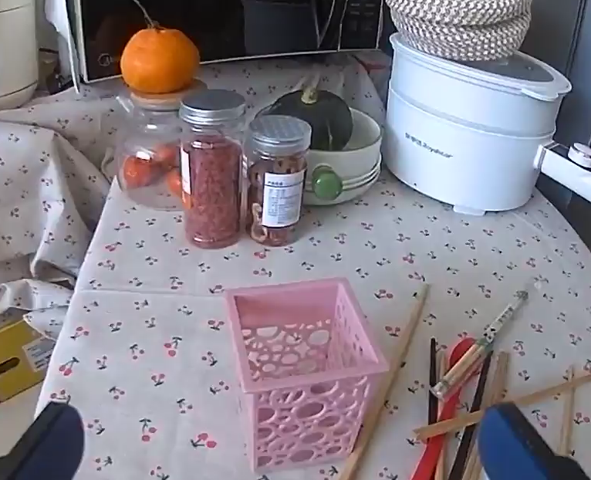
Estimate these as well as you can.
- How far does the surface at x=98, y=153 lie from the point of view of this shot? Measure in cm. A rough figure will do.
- 60 cm
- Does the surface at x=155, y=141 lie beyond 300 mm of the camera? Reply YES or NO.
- YES
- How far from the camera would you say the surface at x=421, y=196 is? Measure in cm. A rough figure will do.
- 59 cm
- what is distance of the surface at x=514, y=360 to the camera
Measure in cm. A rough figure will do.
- 38 cm
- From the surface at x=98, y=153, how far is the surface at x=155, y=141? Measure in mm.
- 172 mm
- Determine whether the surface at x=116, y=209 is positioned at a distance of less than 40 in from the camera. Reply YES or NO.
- YES
